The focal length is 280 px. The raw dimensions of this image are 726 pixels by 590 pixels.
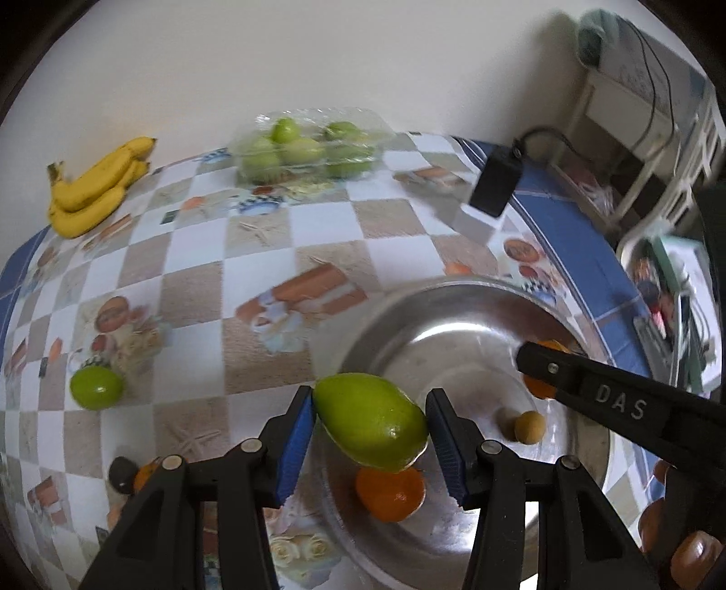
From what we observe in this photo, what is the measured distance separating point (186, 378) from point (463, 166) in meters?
0.438

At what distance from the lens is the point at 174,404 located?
0.164 m

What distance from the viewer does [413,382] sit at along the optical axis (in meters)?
0.193

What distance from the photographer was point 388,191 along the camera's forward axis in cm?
30.0

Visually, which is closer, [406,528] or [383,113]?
[406,528]

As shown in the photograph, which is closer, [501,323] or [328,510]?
[328,510]

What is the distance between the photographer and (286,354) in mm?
194

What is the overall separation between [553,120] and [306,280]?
631 millimetres

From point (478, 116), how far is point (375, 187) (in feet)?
1.008

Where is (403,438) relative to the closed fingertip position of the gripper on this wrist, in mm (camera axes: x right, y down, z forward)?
(13, 9, -34)

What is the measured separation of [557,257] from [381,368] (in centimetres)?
27.6

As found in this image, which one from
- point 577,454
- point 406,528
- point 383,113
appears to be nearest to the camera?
point 406,528

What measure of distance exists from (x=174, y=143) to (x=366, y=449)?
491 mm

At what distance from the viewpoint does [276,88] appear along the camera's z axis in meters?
0.288

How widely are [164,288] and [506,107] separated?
2.008 feet

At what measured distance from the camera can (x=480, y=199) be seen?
0.811ft

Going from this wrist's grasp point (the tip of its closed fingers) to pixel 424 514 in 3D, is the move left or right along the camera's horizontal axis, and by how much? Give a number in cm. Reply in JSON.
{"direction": "right", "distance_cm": 3.7}

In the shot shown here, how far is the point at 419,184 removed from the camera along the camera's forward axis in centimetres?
31.6

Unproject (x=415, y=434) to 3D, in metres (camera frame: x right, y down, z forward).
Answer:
(0.018, 0.043, 0.099)

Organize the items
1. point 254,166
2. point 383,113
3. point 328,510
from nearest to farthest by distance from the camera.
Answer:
1. point 328,510
2. point 254,166
3. point 383,113

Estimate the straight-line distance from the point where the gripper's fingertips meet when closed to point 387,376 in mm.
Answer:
63

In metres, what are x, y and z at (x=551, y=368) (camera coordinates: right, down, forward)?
(0.093, 0.025, 0.118)

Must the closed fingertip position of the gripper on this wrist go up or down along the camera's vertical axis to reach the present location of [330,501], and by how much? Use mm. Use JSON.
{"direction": "down", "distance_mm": 60}

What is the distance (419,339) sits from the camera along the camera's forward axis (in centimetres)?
20.6

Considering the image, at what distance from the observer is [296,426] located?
8.5 cm

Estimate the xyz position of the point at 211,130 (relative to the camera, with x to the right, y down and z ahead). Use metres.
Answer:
(-0.243, -0.292, 0.307)

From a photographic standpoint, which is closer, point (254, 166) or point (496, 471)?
point (496, 471)
